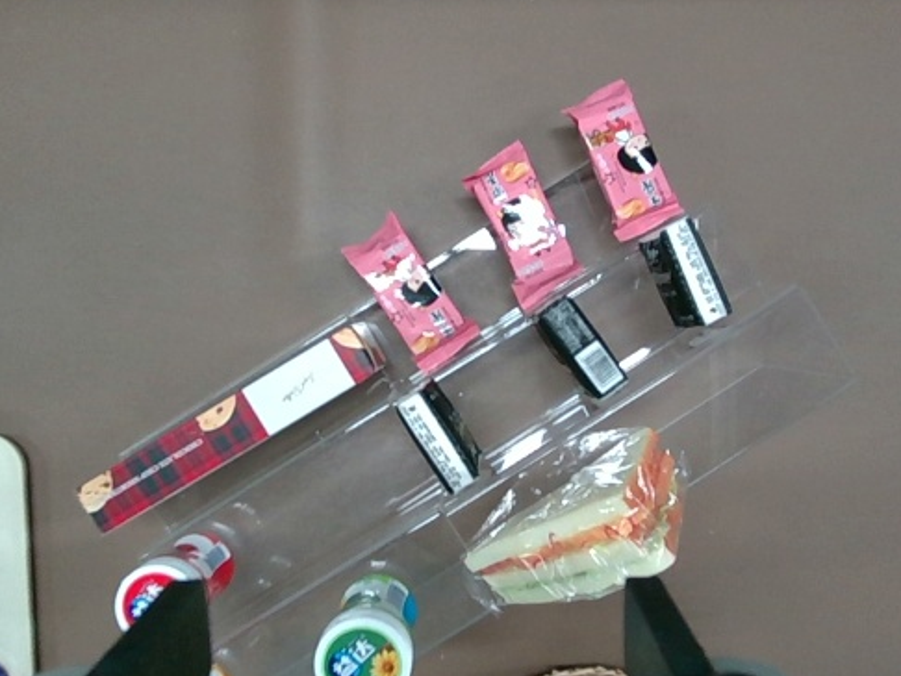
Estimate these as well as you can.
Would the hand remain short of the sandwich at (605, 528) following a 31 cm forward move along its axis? No.
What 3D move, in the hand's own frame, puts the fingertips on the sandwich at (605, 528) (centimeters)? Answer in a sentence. The fingertips will meet the sandwich at (605, 528) after a gripper-frame move of 8.5 cm right, 8.2 cm down and 23.3 cm forward.
